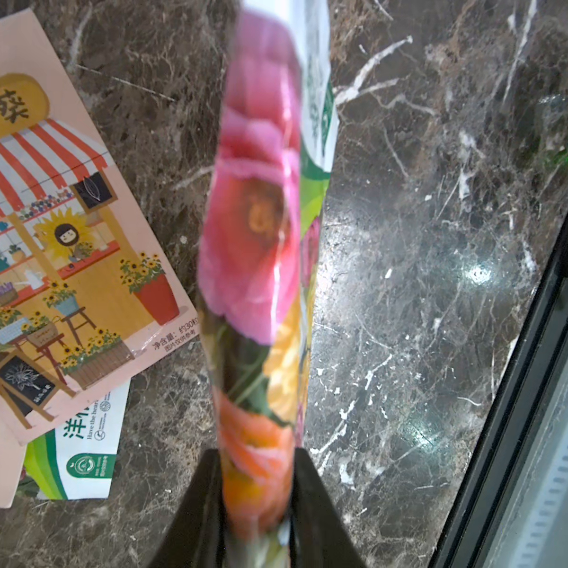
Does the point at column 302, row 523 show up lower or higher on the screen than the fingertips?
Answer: lower
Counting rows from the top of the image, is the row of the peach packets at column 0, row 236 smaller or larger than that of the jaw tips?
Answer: smaller
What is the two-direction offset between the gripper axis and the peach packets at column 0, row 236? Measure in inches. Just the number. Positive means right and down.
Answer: (-5.0, -1.4)
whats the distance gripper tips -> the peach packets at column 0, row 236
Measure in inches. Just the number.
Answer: 6.2
